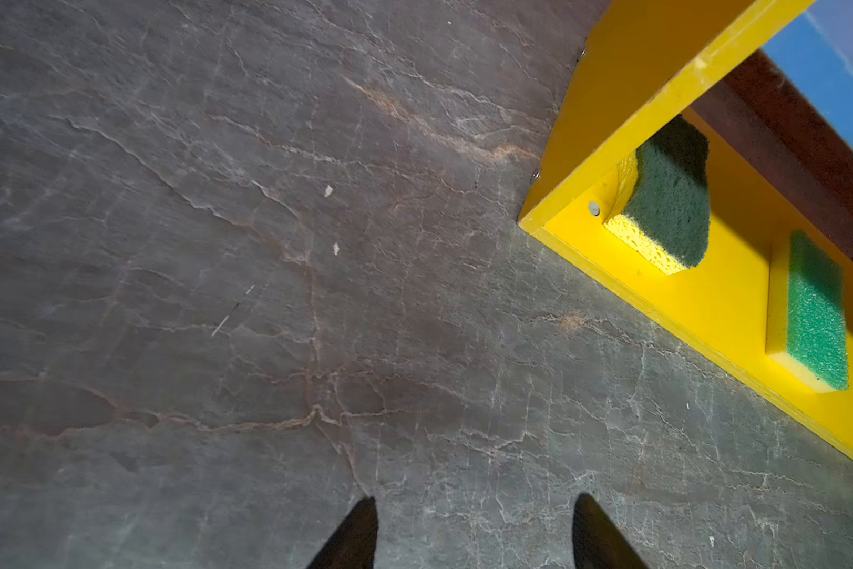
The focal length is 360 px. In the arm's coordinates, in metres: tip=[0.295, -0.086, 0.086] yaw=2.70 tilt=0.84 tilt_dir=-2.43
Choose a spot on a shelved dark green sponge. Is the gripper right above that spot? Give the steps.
Shelved dark green sponge: pixel (659, 217)
Spot straight below the gripper: (399, 477)
Gap right in the picture ≈ 0.153 m
Gap up in the picture ≈ 0.141 m
Picture right, in the arm's axes = (cos(yaw), sin(yaw)) = (cos(2.70), sin(2.70)) = (-0.904, 0.427)
Picture up, in the arm's axes = (-sin(yaw), cos(yaw)) = (-0.427, -0.904)
Move = gap right × picture right + gap up × picture up = 0.153 × (-0.904, 0.427) + 0.141 × (-0.427, -0.904) = (-0.199, -0.062) m
Goal = tip + move = (0.295, -0.086) + (-0.199, -0.062) = (0.096, -0.148) m
Distance to move = √((-0.199)² + (-0.062)²) = 0.208 m
Lined up (within 0.02 m)? 0.208 ≥ 0.02, so no
